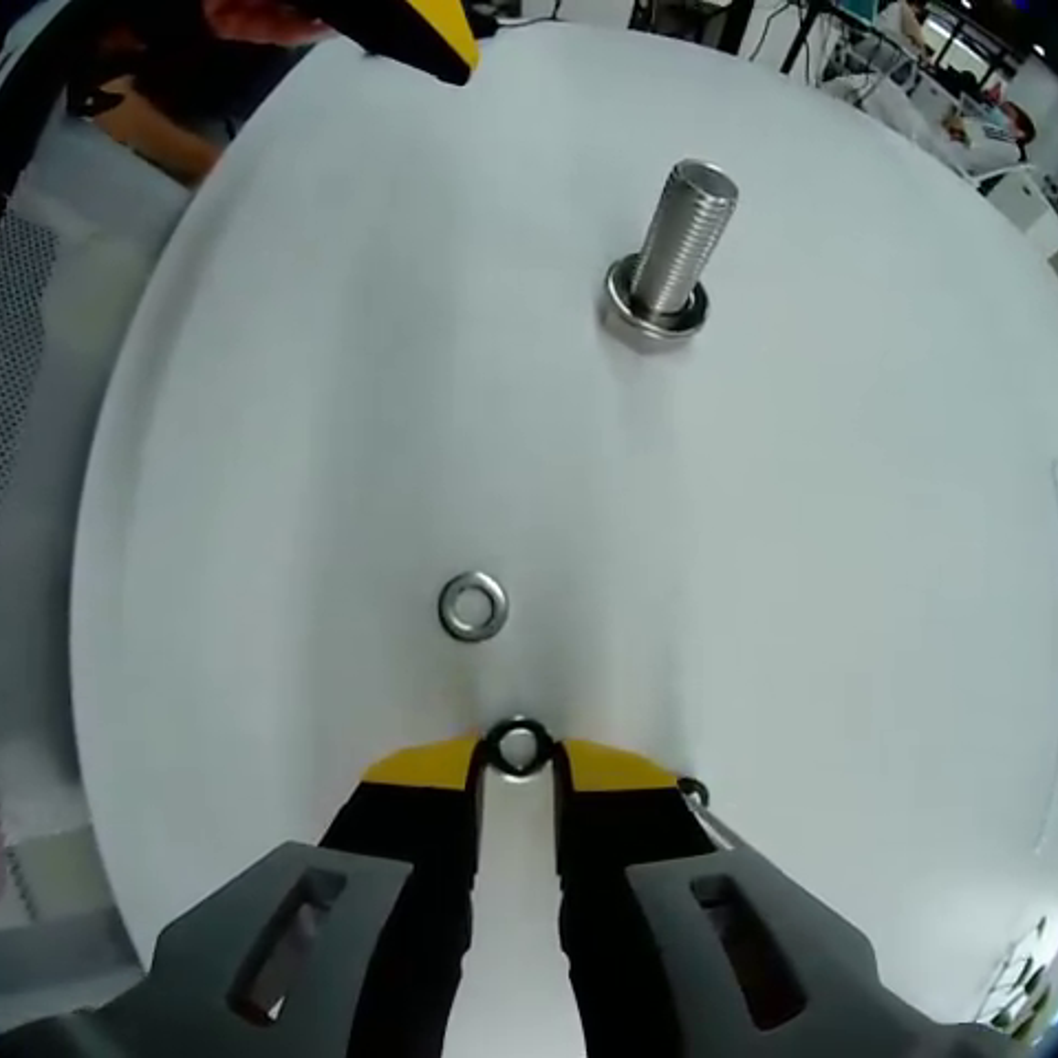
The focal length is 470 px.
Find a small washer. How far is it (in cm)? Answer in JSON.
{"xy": [466, 585], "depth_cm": 13.1}
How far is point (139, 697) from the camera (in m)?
0.123
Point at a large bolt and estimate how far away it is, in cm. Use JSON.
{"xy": [655, 298], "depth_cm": 12.6}
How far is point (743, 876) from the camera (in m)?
0.050
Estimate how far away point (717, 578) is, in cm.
13.1
